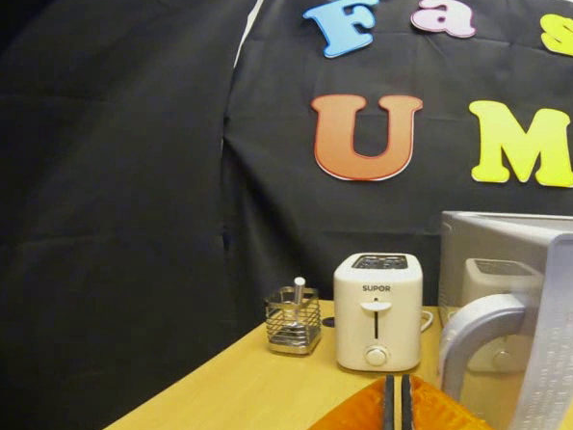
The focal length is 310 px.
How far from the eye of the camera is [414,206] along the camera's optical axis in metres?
0.75

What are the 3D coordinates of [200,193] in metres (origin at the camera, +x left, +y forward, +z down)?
(0.228, 0.786, -0.066)

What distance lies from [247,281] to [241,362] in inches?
17.45

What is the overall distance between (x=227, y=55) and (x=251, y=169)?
16.49 inches

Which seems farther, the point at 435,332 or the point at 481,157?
the point at 481,157

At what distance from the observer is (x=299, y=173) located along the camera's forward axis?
2.707 ft

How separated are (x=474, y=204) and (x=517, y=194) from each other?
0.14 metres

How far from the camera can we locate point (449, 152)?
73.4 centimetres

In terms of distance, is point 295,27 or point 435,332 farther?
point 295,27

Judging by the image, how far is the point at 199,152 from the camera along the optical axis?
2.568 ft

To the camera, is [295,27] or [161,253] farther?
[295,27]

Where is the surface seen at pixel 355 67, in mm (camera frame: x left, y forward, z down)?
(-164, 824, -510)

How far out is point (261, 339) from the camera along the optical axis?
48.3 cm

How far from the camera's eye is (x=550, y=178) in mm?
620

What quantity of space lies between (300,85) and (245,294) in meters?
0.69

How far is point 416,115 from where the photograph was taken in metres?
0.76

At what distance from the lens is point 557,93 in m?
0.62
